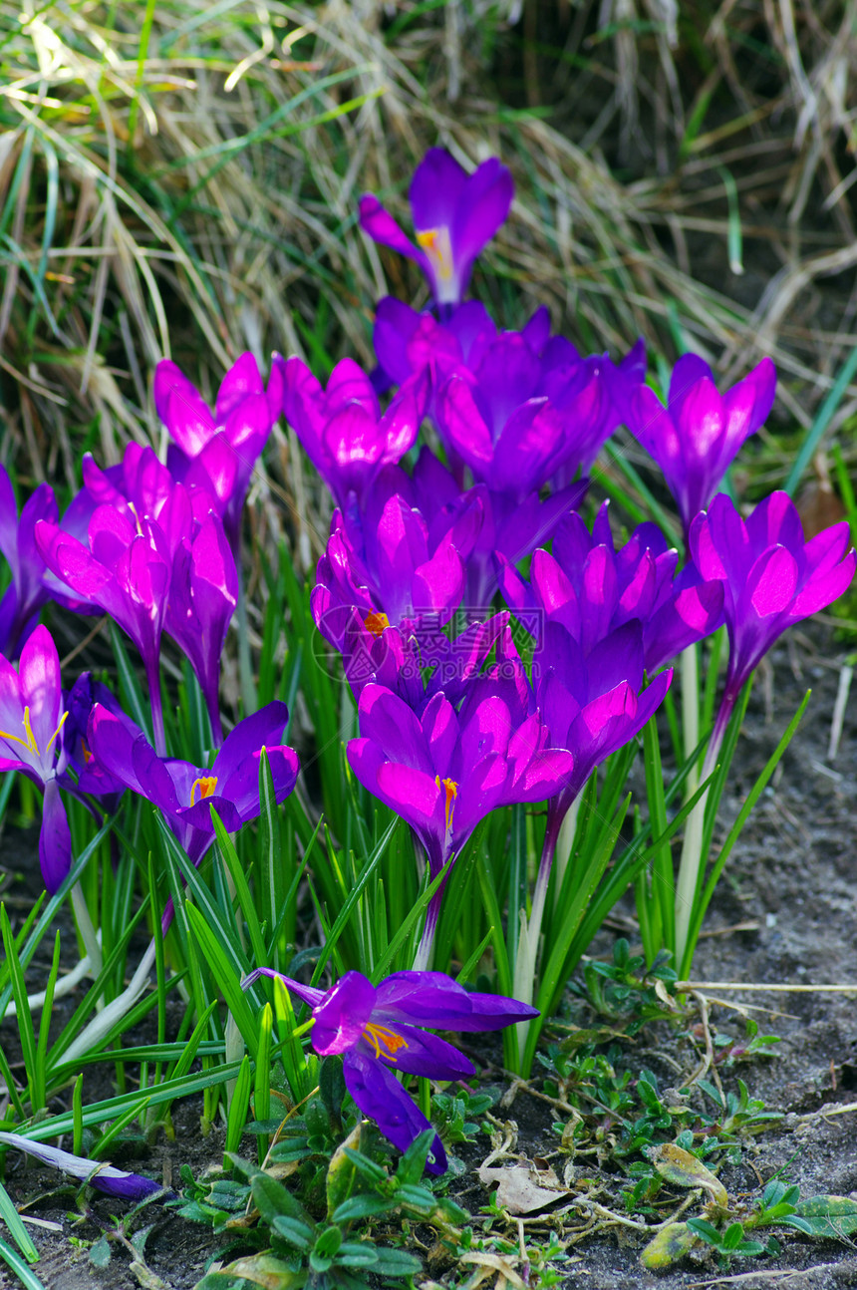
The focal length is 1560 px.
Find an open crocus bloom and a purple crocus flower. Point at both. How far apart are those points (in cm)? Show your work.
Open crocus bloom: at (399, 1040), depth ≈ 35.9 cm
Purple crocus flower: at (456, 760), depth ≈ 36.7 cm
Gap in the image plane ≈ 6.5 cm
Depth gap = 36.7 − 35.9 = 0.8 cm
Distance = √(gap in the image plane² + depth gap²) = √(6.5² + 0.8²) = 6.5 cm
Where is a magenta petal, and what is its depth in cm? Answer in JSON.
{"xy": [390, 1106], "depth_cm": 35.4}
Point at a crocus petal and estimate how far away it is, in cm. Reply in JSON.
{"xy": [444, 1004], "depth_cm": 34.7}
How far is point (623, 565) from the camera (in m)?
0.41
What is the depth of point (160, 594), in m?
0.41
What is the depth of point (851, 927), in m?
0.51
